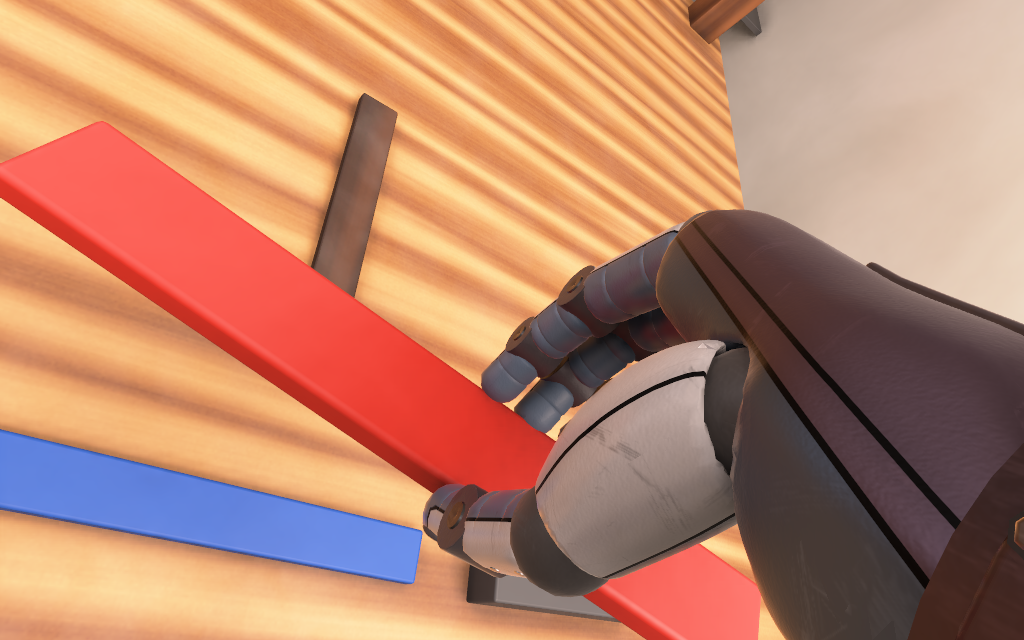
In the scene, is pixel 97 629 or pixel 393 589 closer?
pixel 97 629

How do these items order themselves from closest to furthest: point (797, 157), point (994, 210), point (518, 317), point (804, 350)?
point (804, 350), point (518, 317), point (994, 210), point (797, 157)

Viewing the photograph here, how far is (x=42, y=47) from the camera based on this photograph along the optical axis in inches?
12.78

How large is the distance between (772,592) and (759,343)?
28mm

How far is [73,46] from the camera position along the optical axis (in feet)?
1.099

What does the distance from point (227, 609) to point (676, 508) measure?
0.948ft

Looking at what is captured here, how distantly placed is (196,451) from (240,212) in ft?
0.477

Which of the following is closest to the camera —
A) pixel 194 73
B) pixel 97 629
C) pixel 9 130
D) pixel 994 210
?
pixel 97 629

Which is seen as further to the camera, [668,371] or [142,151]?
[142,151]

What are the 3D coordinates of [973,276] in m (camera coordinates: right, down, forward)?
(0.706, -0.067, 0.910)

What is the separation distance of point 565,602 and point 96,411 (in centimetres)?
28.4

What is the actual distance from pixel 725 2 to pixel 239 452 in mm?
935

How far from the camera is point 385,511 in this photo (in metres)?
0.355

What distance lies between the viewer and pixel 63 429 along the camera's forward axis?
0.273 metres

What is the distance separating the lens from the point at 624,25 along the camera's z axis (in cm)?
79.4

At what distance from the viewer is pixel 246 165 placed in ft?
1.235

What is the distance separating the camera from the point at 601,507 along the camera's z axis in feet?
0.268

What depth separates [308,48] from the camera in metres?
0.441

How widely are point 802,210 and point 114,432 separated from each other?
1.231 m

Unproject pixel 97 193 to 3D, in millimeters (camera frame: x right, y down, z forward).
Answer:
(-97, -30, 139)

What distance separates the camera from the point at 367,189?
1.368 feet

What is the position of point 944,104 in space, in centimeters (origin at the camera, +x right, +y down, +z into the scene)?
(75.8, -37.8, 104.3)

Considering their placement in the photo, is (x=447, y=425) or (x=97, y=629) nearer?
(x=447, y=425)
